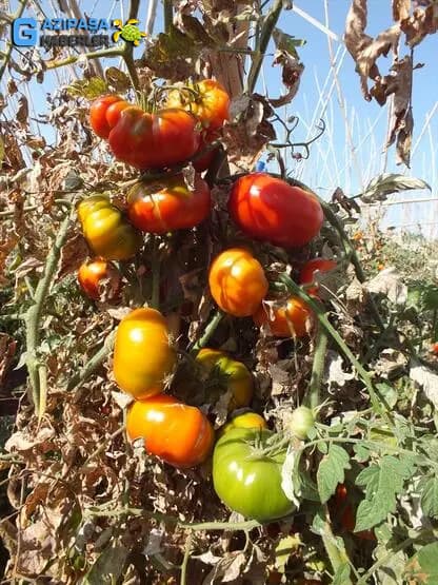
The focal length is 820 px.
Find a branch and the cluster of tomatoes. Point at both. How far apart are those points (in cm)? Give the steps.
Branch: pixel (37, 313), depth ≈ 73.6 cm
Cluster of tomatoes: pixel (226, 288), depth ≈ 69.1 cm
Gap across the image ≈ 17.1 cm
Depth gap = 73.6 − 69.1 = 4.5 cm
Straight-line distance = √(gap across the image² + depth gap²) = √(17.1² + 4.5²) = 17.7 cm
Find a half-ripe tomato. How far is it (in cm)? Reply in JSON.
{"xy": [275, 210], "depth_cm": 71.0}
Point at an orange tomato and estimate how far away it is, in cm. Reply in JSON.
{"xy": [142, 353], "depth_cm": 68.4}
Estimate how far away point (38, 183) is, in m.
0.777
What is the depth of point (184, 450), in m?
0.682
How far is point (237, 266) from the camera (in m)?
0.695
